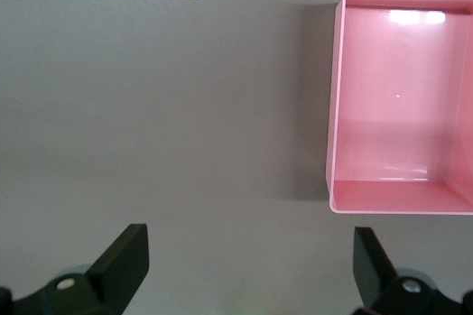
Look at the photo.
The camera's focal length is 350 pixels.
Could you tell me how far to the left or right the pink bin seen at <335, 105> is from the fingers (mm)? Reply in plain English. The arm's lateral step to align the jaws with the pink bin seen at <335, 105> is 98 millimetres right.
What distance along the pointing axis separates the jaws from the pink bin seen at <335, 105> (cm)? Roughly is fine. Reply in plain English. The gripper's remaining advance to be level with the pink bin seen at <335, 105> is 35 centimetres.
